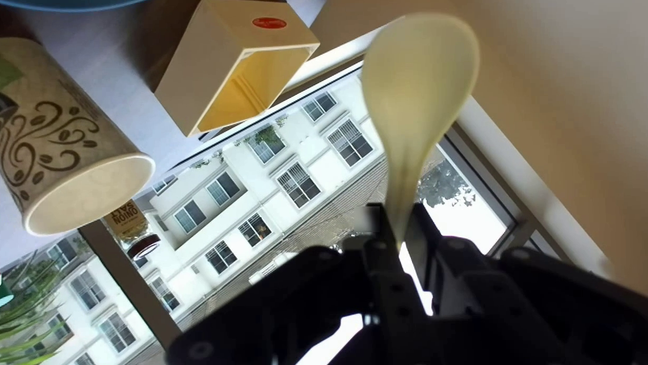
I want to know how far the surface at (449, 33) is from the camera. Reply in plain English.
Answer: The camera is separated from the surface at (449, 33) by 13.4 centimeters.
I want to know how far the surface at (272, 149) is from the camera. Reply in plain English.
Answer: The camera is separated from the surface at (272, 149) by 343.6 centimeters.
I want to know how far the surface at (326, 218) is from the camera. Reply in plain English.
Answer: The camera is separated from the surface at (326, 218) by 326.9 centimeters.
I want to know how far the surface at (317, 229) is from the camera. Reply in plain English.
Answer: The camera is separated from the surface at (317, 229) by 326.8 centimeters.
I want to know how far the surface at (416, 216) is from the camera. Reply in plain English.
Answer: The camera is separated from the surface at (416, 216) by 15.1 centimeters.
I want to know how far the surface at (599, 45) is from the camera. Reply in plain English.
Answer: The camera is separated from the surface at (599, 45) by 109.5 centimeters.
